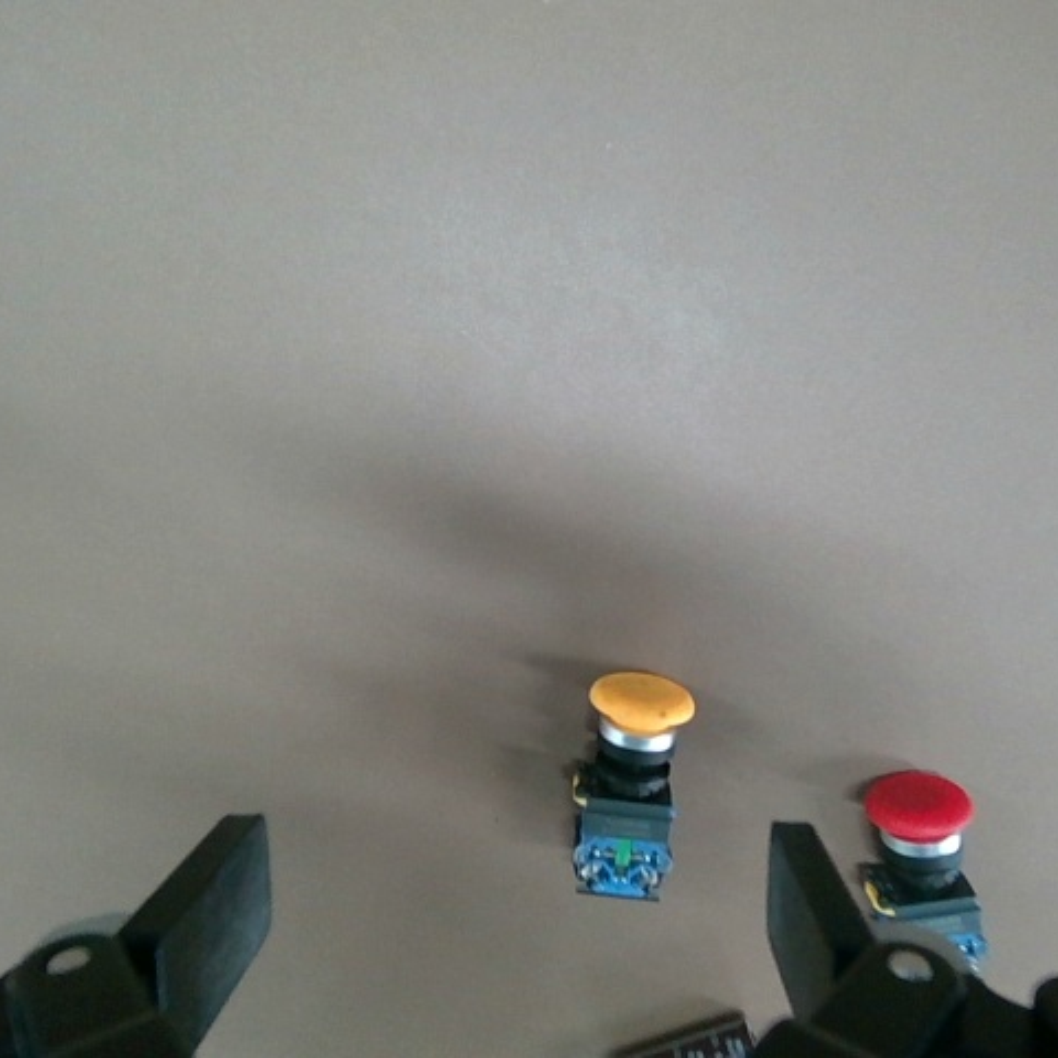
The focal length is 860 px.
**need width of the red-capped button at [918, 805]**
4.0 centimetres.

